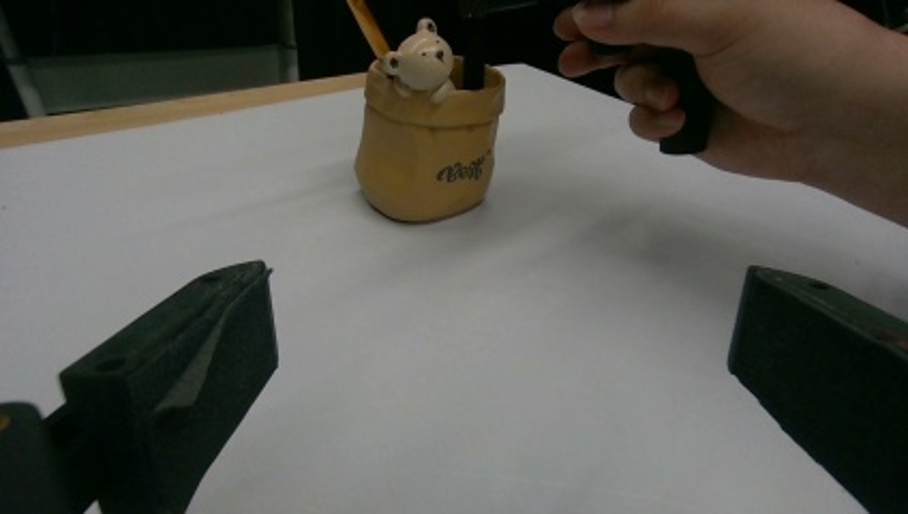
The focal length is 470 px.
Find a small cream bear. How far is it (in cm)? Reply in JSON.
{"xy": [418, 65], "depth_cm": 21.4}
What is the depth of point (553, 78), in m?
0.577
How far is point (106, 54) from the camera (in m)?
1.323
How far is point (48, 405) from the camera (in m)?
0.157
